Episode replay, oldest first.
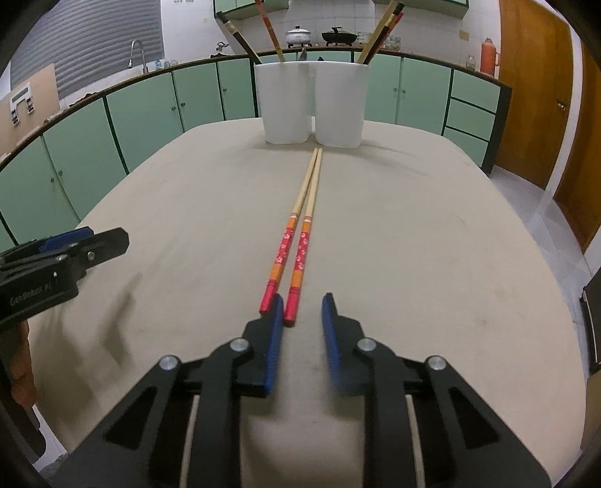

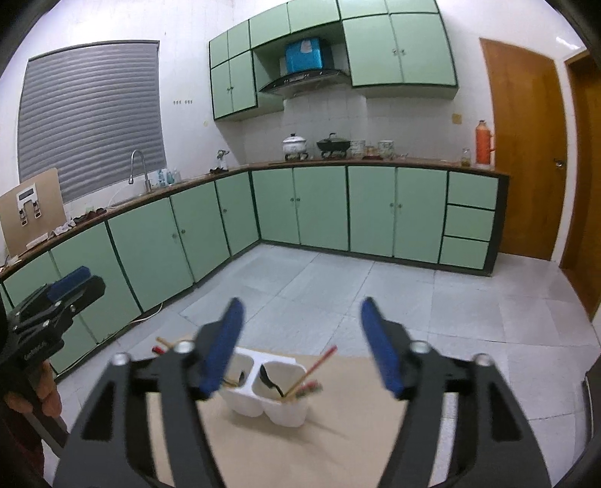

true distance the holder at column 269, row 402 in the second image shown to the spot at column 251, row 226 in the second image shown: 202 cm
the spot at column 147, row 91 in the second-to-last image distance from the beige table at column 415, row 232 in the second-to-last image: 159 cm
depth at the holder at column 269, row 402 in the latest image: 25 cm
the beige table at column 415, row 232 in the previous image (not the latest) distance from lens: 17 cm
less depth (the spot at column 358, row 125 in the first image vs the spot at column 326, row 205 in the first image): The spot at column 326, row 205 in the first image
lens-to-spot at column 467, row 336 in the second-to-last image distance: 10 cm
